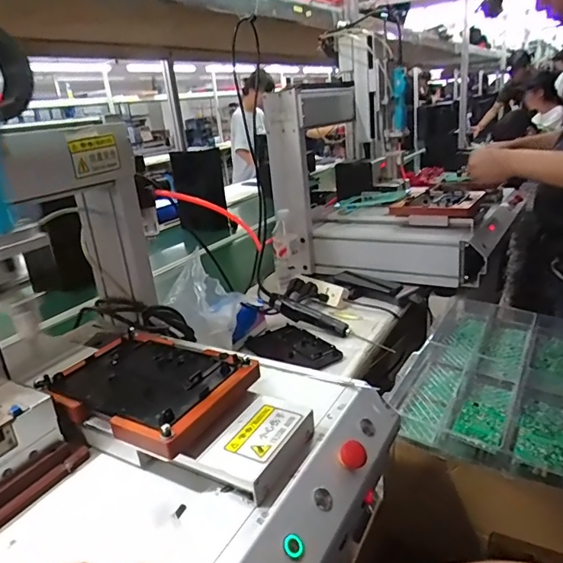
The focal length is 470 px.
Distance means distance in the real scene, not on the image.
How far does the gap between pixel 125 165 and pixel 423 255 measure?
0.709 m

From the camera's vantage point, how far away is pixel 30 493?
1.556 ft

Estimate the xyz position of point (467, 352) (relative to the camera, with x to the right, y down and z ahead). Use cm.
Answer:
(34.9, 13.4, 89.0)

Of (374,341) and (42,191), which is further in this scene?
(374,341)

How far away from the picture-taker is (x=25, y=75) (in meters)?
0.639

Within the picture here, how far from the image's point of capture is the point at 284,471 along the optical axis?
0.471 m

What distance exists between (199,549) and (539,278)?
1.076 m

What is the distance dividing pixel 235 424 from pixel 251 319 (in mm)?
511

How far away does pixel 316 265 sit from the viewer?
1284mm

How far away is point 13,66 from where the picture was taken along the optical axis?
63.0 centimetres

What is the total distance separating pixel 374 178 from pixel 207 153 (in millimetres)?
839

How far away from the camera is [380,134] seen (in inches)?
51.73

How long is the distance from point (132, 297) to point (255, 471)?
44.2 cm

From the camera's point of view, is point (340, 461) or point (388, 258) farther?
point (388, 258)

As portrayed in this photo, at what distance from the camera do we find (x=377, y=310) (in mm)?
1090

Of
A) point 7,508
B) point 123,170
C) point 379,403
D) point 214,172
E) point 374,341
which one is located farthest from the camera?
point 214,172

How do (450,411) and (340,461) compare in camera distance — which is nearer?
(340,461)

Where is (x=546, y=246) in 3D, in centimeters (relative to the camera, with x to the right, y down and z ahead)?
(60.3, -8.1, 107.6)

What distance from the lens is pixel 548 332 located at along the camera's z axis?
0.944 meters

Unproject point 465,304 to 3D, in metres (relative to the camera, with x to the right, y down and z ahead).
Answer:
(0.412, 0.050, 1.059)

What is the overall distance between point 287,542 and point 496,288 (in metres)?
1.465

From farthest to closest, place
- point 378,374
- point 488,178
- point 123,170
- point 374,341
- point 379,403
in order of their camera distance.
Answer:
point 378,374
point 488,178
point 374,341
point 123,170
point 379,403

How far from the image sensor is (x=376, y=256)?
120.0 cm
